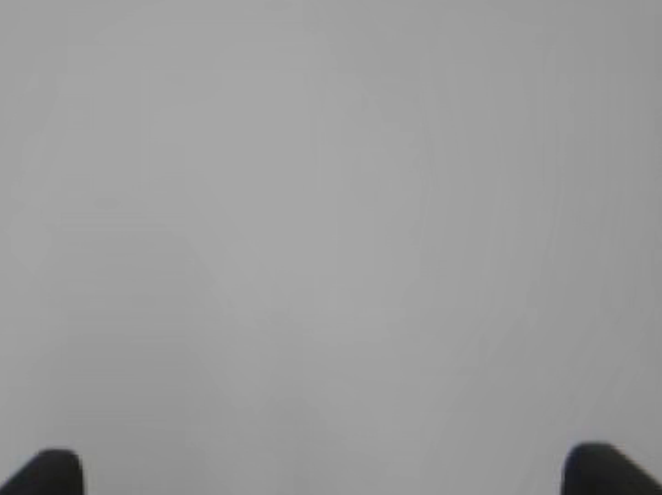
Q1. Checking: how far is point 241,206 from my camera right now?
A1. roughly 51.5 centimeters

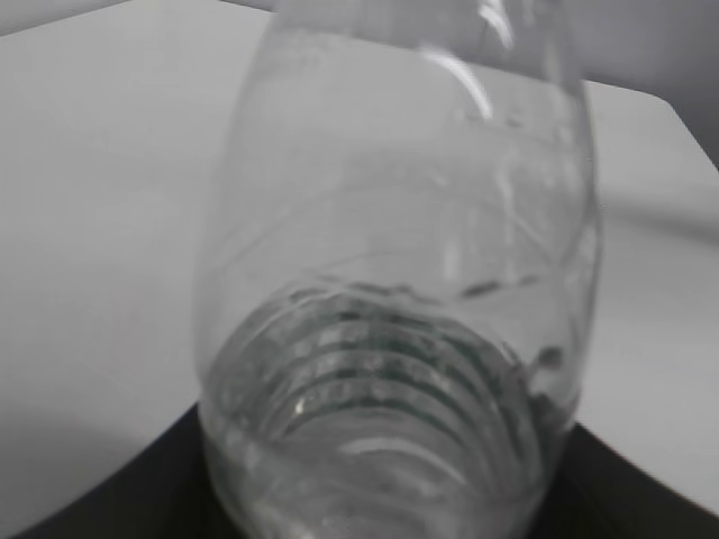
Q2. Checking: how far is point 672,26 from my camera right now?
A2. roughly 58.0 centimeters

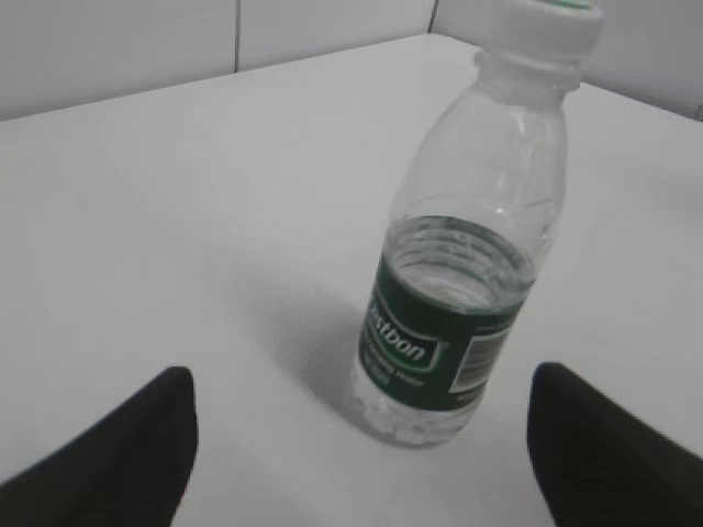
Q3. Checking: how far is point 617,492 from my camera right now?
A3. roughly 7.6 centimeters

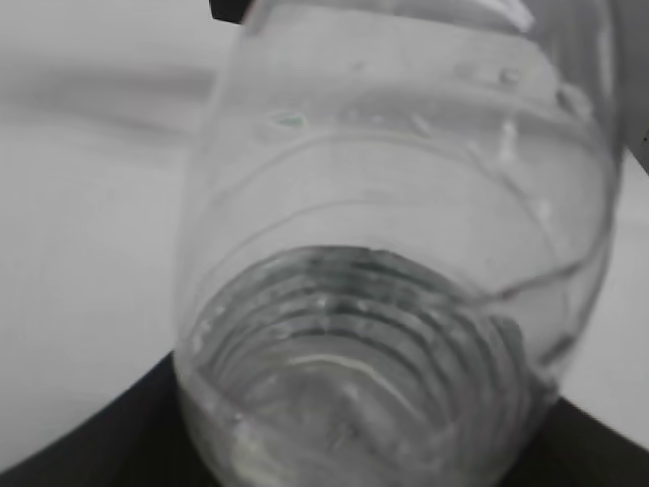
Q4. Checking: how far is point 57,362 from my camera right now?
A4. roughly 17.2 centimeters

